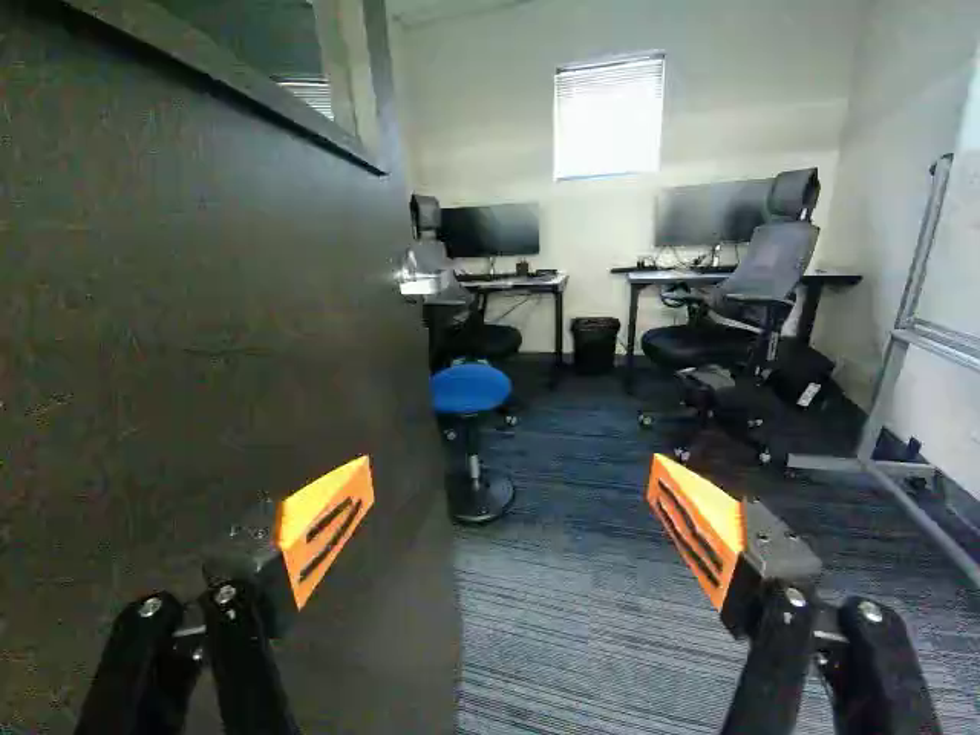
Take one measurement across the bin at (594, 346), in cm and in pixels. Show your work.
Physical span ≈ 31.1 cm
Opposite edges: (573, 346), (614, 346)
Span in pixels = 614 - 573 = 41 px
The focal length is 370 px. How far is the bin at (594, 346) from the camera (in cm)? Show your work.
Distance from the camera = focal length * physical span / span in pixels = 370 * 31.1 / 41 = 280.7 cm
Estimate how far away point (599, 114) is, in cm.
246.7
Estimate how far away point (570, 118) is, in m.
2.521
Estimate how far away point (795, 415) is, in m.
2.085
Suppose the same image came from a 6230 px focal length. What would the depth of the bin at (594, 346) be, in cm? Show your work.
Distance from the camera = focal length * physical span / span in pixels = 6230 * 31.1 / 41 = 4725.7 cm
